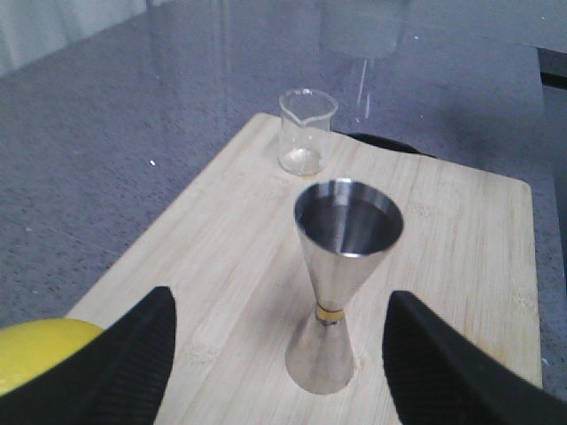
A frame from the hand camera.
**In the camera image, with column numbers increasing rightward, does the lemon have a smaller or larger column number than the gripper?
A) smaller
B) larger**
A

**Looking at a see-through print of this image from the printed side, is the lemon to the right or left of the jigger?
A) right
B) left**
B

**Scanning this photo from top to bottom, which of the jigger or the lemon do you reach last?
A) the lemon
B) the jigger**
A

